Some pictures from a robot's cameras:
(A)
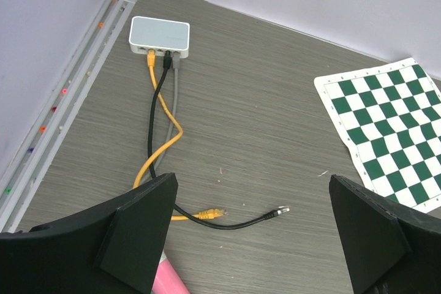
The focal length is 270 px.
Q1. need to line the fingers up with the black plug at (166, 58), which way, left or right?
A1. Should be left.

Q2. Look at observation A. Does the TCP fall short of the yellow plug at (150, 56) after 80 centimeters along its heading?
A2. No.

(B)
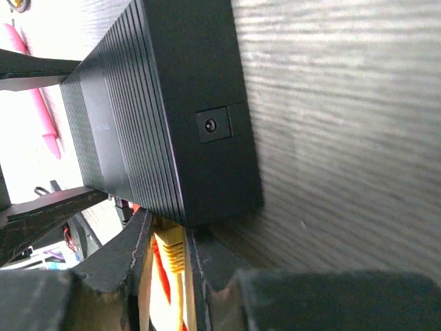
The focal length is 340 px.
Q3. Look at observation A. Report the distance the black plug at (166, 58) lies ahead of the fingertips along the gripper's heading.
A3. 35.6 centimeters ahead.

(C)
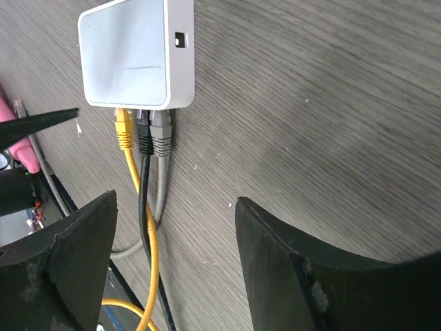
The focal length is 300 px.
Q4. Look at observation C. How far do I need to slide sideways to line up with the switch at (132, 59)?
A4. 2.7 centimeters to the left or so.

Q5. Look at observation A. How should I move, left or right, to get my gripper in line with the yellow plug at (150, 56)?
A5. Should be left.

